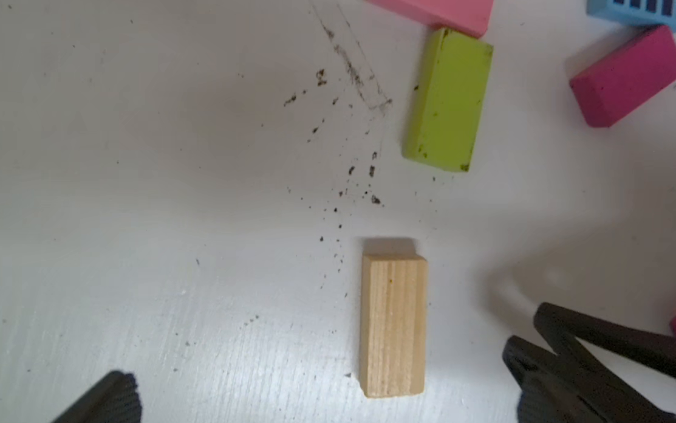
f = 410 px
Is the point at (228, 347) nearer the camera than the point at (582, 294), or is it the reverse?
The point at (228, 347) is nearer the lens.
Depth to the green blk at (447, 103), please. [meters]
Approximately 0.189 meters.
Guess how far the point at (345, 341) is from the lens. [meters]
0.205 meters, roughly.
Depth comparison between the point at (471, 238) and the counter at (1, 179): which is farther?
Farther: the point at (471, 238)
Let me know the depth of the point at (312, 346). [meters]
It's about 0.201 meters away.
What's the camera's distance to the loose wood blk at (393, 324) in meters?
Approximately 0.197 meters.
